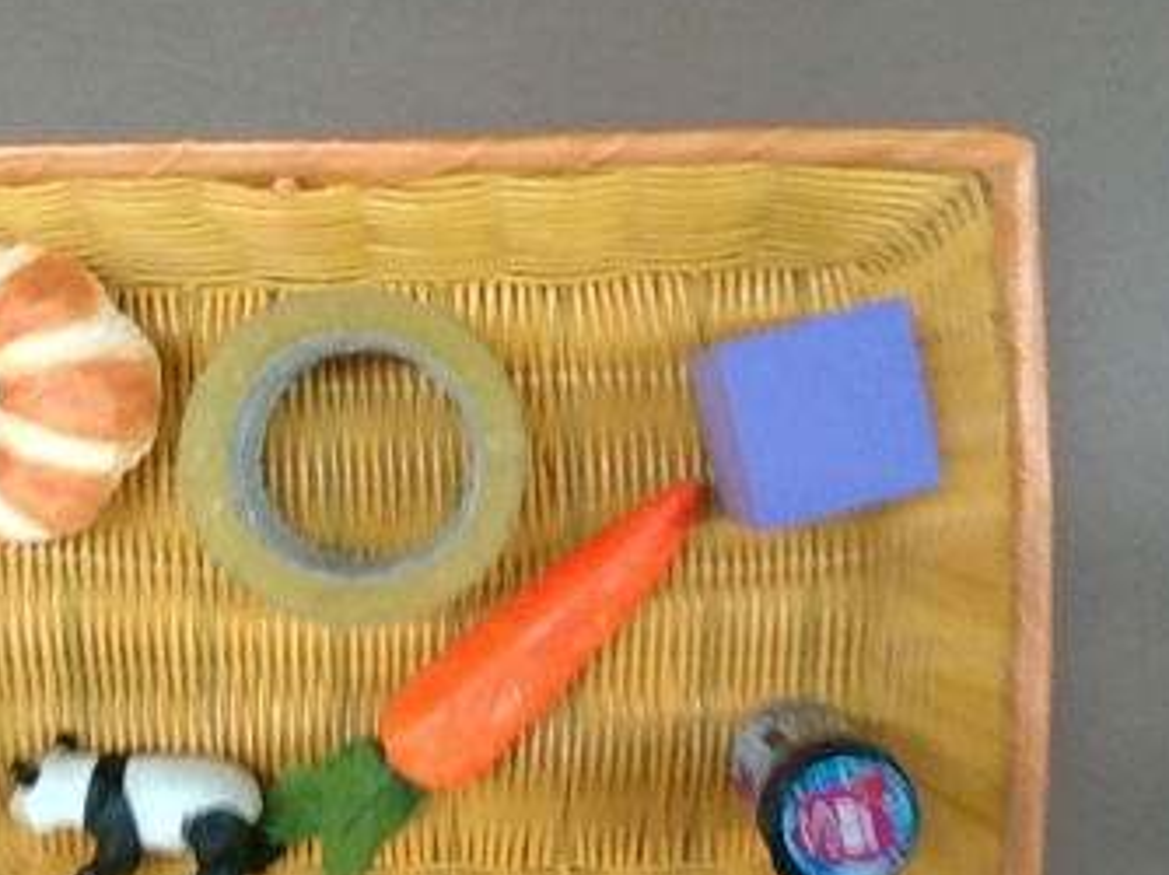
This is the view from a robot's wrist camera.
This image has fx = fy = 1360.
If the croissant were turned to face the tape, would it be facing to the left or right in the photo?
right
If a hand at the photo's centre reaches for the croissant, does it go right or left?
left
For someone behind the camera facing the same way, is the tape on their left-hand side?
yes
